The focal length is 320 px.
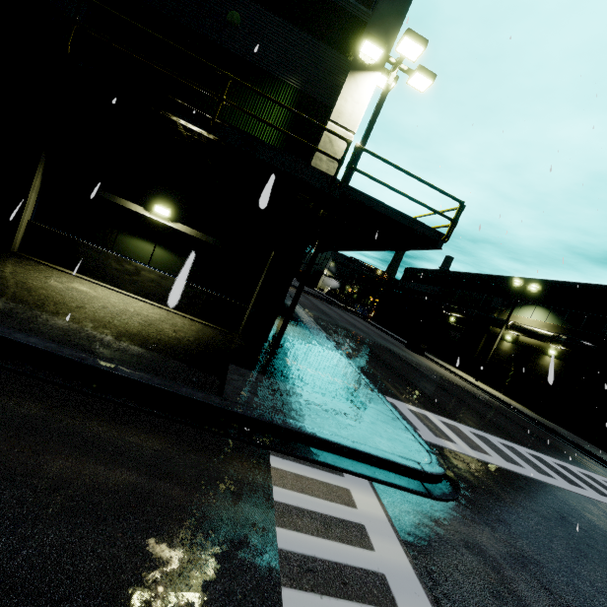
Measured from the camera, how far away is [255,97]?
32.1 ft

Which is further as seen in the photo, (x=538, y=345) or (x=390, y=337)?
(x=390, y=337)

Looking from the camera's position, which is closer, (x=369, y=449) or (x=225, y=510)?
(x=225, y=510)

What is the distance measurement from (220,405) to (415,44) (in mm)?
10515

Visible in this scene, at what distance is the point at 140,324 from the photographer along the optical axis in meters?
8.12

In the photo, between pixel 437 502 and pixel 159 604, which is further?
pixel 437 502

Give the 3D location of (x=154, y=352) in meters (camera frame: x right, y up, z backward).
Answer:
(-3.48, -1.15, -7.27)

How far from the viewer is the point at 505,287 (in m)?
32.7

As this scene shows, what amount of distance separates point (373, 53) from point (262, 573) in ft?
41.0

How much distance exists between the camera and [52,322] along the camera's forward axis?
21.7 ft

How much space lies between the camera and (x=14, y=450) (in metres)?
3.29

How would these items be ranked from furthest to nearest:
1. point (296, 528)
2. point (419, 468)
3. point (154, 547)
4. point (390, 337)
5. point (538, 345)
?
point (390, 337), point (538, 345), point (419, 468), point (296, 528), point (154, 547)

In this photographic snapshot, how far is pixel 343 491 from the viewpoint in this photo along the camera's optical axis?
5.05 meters

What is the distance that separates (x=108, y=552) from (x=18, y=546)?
0.68 m

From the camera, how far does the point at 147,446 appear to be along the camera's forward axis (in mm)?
4163

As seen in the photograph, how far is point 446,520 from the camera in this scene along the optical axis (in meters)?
5.50

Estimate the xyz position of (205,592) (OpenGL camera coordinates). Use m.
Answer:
(-0.87, -2.58, -2.76)

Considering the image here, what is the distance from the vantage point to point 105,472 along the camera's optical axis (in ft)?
11.5

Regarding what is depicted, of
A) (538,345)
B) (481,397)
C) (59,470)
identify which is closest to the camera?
(59,470)

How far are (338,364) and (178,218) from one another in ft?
25.5

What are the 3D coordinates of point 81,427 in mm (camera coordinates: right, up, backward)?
(-2870, -1602, -4003)

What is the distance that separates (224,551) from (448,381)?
916 inches

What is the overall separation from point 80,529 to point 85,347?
4480mm
